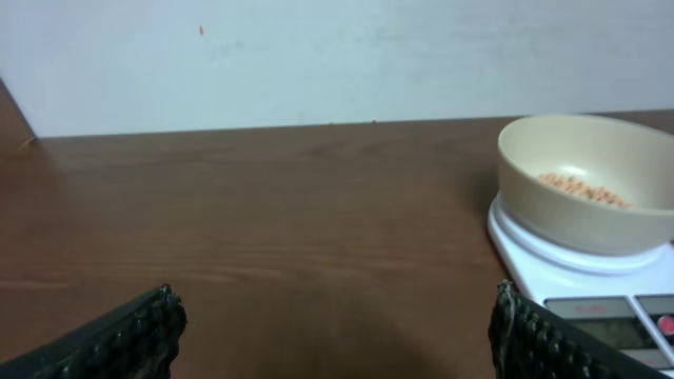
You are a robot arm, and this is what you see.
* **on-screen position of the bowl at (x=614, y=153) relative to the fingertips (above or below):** above
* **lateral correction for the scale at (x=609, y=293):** right
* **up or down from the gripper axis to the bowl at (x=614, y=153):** down
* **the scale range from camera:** 0.27 metres
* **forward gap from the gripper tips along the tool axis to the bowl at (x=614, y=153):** 0.26 metres
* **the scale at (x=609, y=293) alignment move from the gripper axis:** 0.22 metres right, then 0.12 metres down
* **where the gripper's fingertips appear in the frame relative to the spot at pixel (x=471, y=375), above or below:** above
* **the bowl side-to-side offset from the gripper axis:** 0.28 metres right
